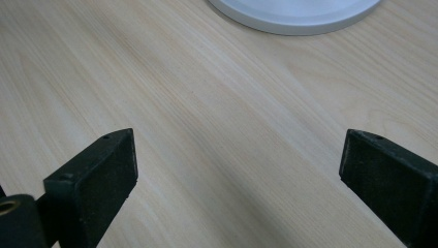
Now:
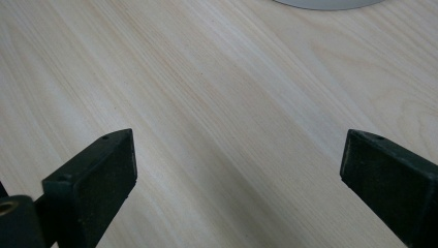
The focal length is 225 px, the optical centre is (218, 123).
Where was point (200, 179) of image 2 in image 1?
[193, 185]
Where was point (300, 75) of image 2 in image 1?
[278, 91]
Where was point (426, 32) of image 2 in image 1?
[382, 52]
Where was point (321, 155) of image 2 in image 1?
[301, 160]
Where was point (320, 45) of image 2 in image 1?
[295, 65]
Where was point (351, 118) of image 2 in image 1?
[325, 126]
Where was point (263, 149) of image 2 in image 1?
[249, 156]
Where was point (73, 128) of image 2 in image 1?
[76, 143]
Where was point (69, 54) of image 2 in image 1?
[74, 78]
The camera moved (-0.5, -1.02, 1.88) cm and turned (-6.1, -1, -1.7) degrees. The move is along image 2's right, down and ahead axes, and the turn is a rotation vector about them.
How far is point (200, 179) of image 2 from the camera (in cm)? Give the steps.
Same point in image 1: (193, 185)
Lens distortion: small
Corrected for the turn = (193, 185) rotated by (6.1, 1, 1.7) degrees = (196, 159)
Parallax in y = 159 - 179 = -20 px
Pixels from centre = 159 - 123 = 36 px
Depth = (focal length * move down - pixels from centre * move ahead) / parallax = (225 * (-1.02) - 36 * 1.88) / (-20) = (-229.5 - 67.68) / (-20) = -297.18 / (-20) = 14.9 cm
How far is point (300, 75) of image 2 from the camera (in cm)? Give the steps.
Same point in image 1: (278, 91)
Lens distortion: small
Corrected for the turn = (278, 91) rotated by (6.1, 1, 1.7) degrees = (285, 68)
Parallax in x = 285 - 300 = -15 px
Pixels from centre = 285 - 218 = 67 px
Depth = (focal length * move right - pixels from centre * move ahead) / parallax = (225 * (-0.5) - 67 * 1.88) / (-15) = (-112.5 - 125.96) / (-15) = -238.46 / (-15) = 15.9 cm
